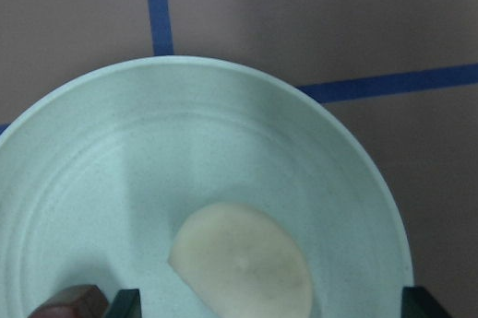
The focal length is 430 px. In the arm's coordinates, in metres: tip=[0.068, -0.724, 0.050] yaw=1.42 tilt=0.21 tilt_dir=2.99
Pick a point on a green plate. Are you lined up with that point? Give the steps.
Green plate: pixel (81, 194)
Spot straight below the gripper: (267, 296)
Offset right in the image ≈ -0.084 m
Offset up in the image ≈ 0.040 m
Image right, in the arm's axes = (cos(yaw), sin(yaw)) = (cos(1.42), sin(1.42)) = (0.150, 0.989)
Image up, in the arm's axes = (-sin(yaw), cos(yaw)) = (-0.989, 0.150)
Move = offset right × image right + offset up × image up = -0.084 × (0.150, 0.989) + 0.040 × (-0.989, 0.150) = (-0.052, -0.077) m
Goal = tip + move = (0.068, -0.724) + (-0.052, -0.077) = (0.016, -0.801) m
Distance to move = √((-0.052)² + (-0.077)²) = 0.093 m
Lined up (within 0.02 m)? 0.093 ≥ 0.02, so no
